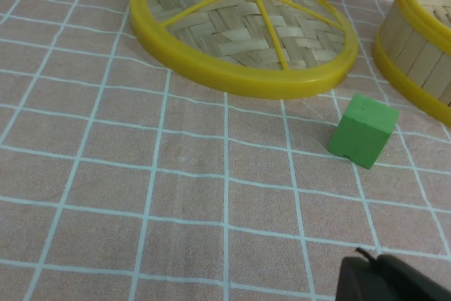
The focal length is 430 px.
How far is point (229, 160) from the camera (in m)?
0.303
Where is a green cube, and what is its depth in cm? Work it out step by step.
Position in the image: (364, 130)
Endpoints: (349, 159), (378, 102)
Apparent size = sqrt((378 - 349)**2 + (159 - 102)**2) = 64 px
Actual size ~ 4.7 cm
Distance from the camera = focal length * actual size / apparent size = 430 * 4.7 / 64 = 31.6 cm
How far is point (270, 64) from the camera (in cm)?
36.1
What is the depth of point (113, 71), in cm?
35.2
